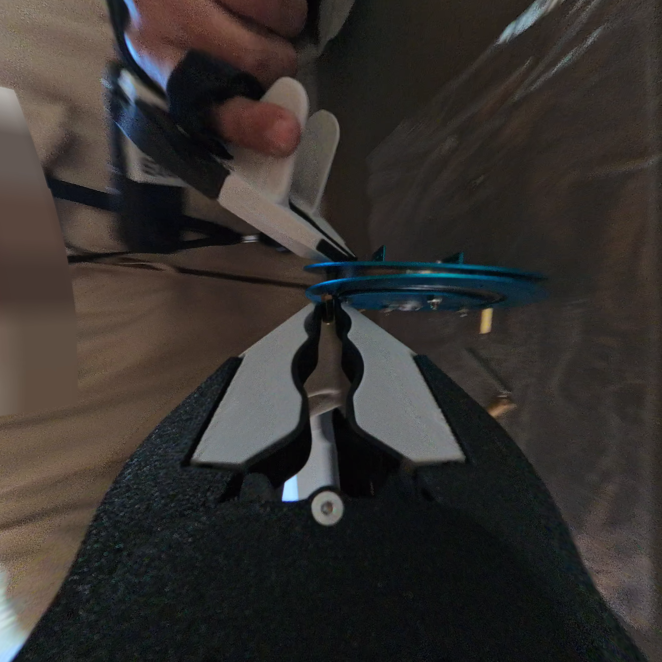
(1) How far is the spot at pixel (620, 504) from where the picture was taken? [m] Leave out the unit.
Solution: 0.136
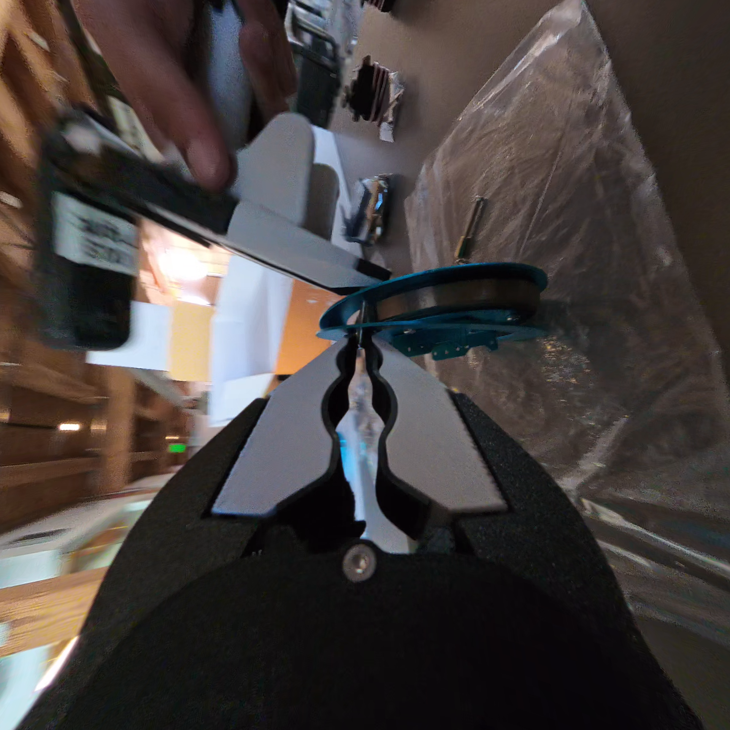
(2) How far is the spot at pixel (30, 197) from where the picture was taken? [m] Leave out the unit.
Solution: 3.902
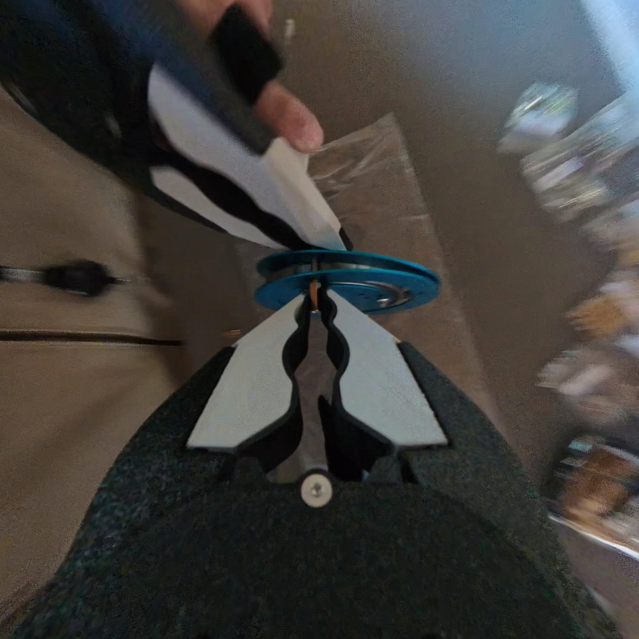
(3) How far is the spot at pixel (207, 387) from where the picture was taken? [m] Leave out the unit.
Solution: 0.078
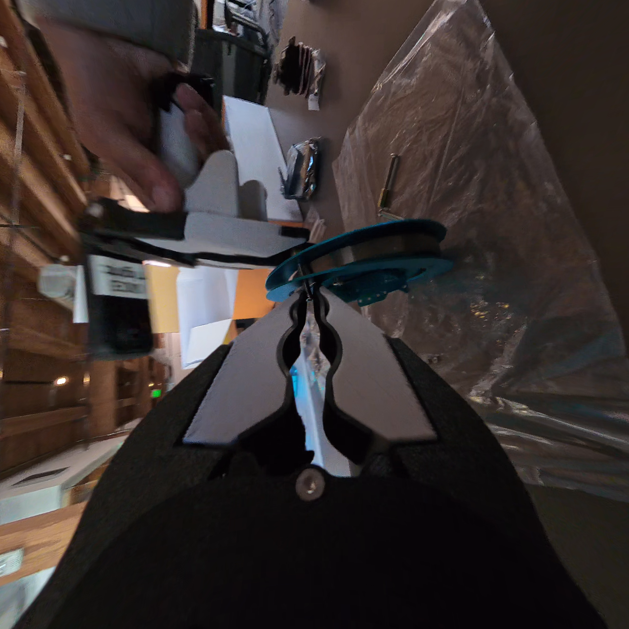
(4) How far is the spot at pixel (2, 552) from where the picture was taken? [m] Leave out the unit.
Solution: 1.703
